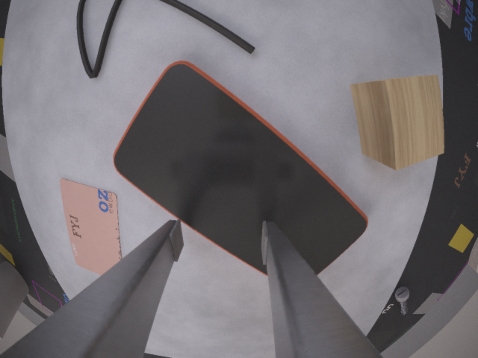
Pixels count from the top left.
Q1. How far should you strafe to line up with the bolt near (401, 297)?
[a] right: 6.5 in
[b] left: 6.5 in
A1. a

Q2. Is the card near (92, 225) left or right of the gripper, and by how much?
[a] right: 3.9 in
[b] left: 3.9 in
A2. b

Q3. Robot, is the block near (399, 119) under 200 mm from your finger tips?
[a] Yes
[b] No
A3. a

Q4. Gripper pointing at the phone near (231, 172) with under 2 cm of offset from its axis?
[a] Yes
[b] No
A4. b

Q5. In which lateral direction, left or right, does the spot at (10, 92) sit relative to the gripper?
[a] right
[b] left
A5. b

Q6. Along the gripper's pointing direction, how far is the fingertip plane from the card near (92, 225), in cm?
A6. 1.3 cm

